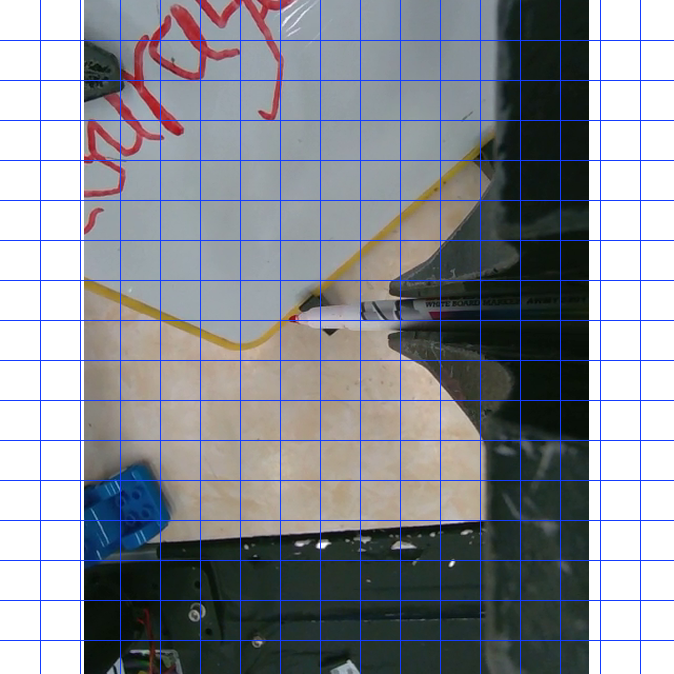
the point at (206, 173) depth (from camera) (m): 0.205
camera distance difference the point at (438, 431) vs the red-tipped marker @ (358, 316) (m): 0.172
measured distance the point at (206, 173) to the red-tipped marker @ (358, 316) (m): 0.110
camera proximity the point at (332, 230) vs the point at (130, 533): point at (332, 230)
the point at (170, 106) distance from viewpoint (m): 0.179
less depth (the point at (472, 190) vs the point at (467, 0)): point at (467, 0)
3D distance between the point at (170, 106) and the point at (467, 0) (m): 0.136
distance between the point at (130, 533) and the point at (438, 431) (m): 0.252
